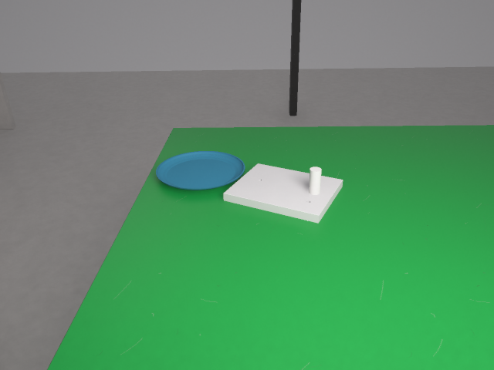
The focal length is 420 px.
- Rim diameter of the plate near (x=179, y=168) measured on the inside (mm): 180 mm
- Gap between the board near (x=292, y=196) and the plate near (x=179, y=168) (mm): 6 mm
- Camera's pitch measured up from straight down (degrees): 63°
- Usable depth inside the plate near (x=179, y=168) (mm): 11 mm
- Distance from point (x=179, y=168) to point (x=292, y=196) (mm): 275 mm
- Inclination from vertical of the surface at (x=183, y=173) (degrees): 90°
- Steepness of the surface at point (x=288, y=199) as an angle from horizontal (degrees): 0°
